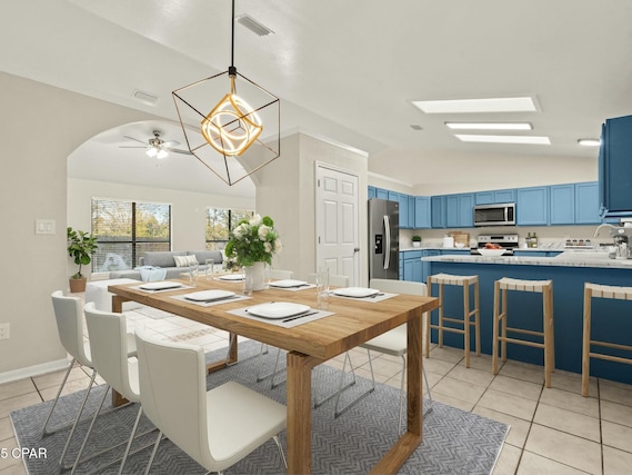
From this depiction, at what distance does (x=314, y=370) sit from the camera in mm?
2724

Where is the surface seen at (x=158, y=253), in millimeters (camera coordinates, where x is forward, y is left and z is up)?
(7462, 3444, -338)

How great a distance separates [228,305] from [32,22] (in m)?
2.46

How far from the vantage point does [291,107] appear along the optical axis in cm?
371

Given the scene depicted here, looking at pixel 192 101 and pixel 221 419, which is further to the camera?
pixel 192 101

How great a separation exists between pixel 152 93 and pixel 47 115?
34.3 inches

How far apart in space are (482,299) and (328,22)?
2.60m

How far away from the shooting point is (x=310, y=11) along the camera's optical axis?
199 cm

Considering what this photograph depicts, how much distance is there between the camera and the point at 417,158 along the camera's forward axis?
6.14 m

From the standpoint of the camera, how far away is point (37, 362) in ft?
9.29

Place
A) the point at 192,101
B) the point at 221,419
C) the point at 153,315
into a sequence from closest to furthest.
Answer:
the point at 221,419
the point at 192,101
the point at 153,315

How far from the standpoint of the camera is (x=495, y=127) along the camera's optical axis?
377 centimetres

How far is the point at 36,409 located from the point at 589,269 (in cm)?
401

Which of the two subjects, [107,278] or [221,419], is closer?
[221,419]

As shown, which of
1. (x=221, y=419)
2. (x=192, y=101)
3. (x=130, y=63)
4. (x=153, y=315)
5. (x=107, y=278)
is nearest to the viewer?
(x=221, y=419)

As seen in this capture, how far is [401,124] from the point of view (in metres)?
3.92

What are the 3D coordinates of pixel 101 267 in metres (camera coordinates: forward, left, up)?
(7.71, 4.82, -0.67)

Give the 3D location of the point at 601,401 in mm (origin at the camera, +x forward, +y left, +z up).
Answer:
(2185, -1879, -1073)

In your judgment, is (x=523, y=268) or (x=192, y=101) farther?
(x=192, y=101)

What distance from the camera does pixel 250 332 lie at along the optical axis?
4.35ft

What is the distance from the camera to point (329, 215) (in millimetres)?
4610

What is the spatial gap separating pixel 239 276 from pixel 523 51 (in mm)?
2492

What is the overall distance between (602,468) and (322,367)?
181cm
